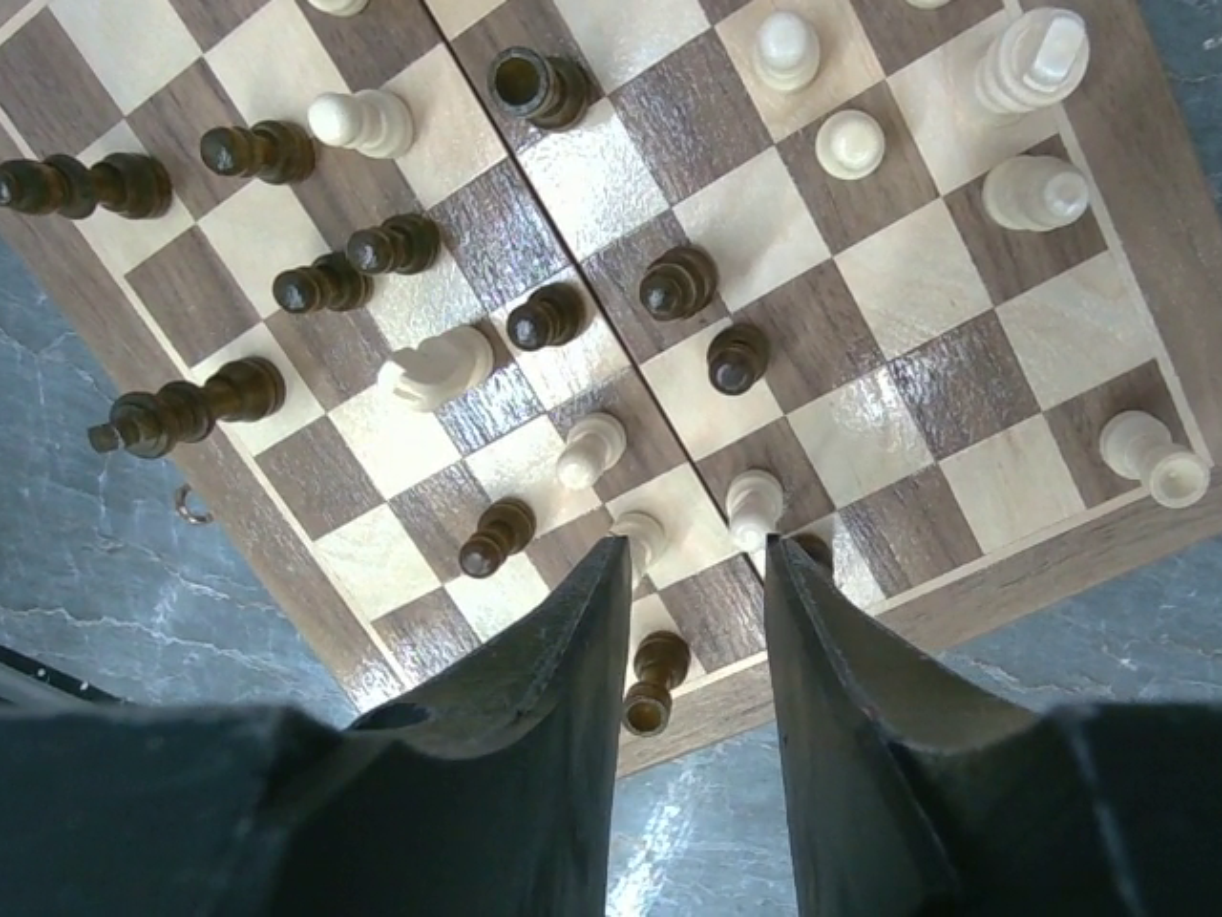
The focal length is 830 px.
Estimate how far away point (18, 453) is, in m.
0.284
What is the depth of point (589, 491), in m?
0.236
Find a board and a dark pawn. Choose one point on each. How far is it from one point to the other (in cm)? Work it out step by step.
Board: at (970, 339), depth ~ 21.0 cm
Dark pawn: at (268, 151), depth ~ 20.0 cm
Difference in the image plane ~ 18.0 cm
Depth difference = 21.0 - 20.0 = 1.0 cm
Distance = sqrt(difference in the image plane**2 + depth difference**2) = sqrt(18.0**2 + 1.0**2) = 18.0 cm
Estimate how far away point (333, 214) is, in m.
0.219
